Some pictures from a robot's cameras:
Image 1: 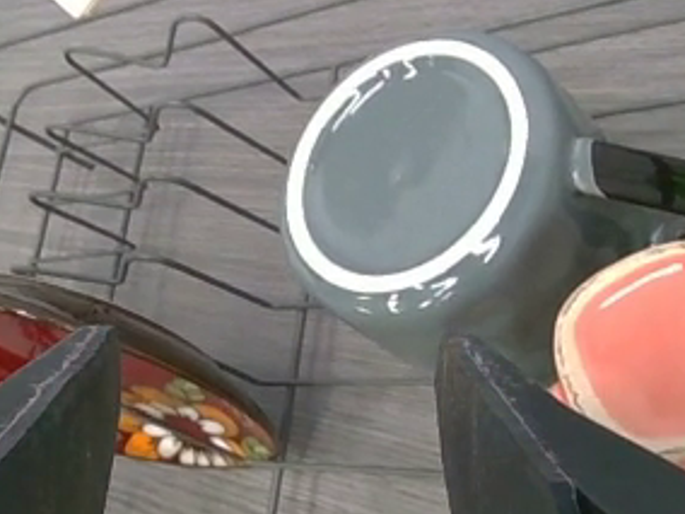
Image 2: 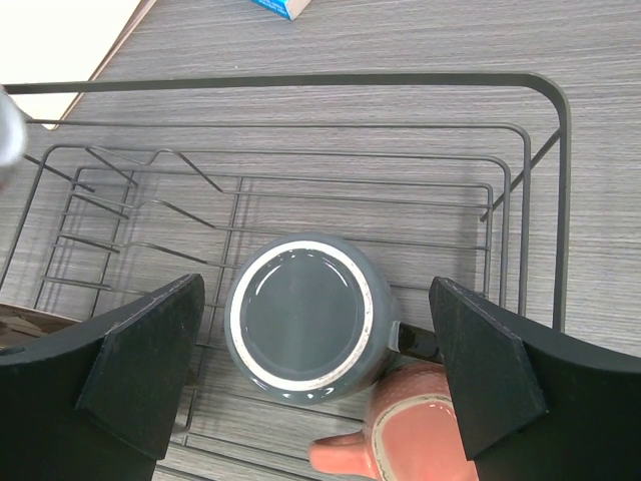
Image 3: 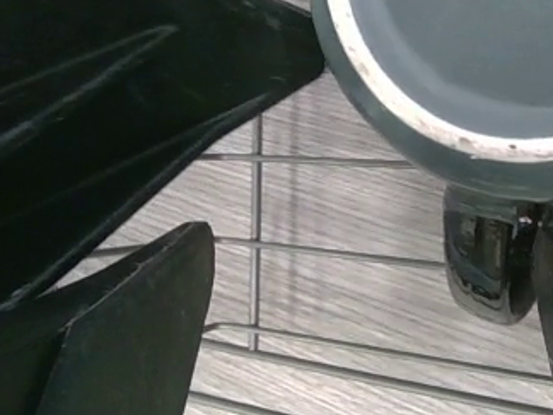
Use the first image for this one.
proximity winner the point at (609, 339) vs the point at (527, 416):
The point at (527, 416).
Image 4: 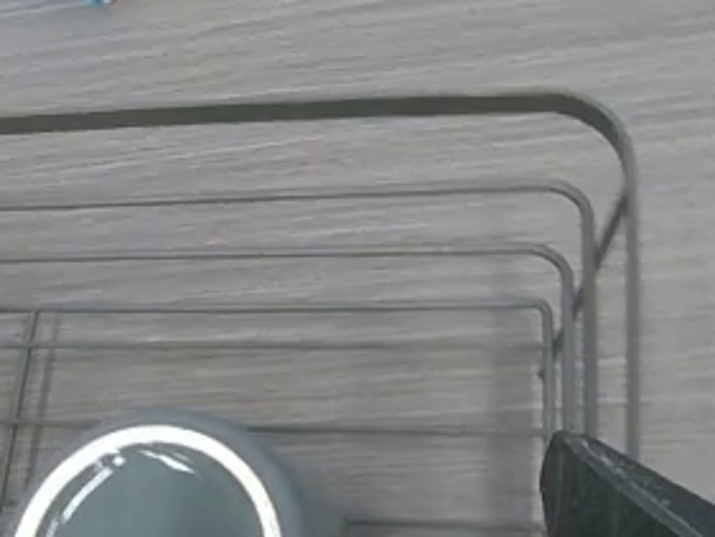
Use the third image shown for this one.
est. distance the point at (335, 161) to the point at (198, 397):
12 cm.
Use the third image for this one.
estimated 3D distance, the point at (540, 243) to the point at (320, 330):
13 cm.
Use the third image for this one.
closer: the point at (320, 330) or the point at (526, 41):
The point at (526, 41).
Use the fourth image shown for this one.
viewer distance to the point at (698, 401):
34 cm.
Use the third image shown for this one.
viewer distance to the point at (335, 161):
24 cm.
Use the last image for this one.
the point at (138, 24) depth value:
45 cm.
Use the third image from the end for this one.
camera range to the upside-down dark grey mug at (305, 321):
19 cm.
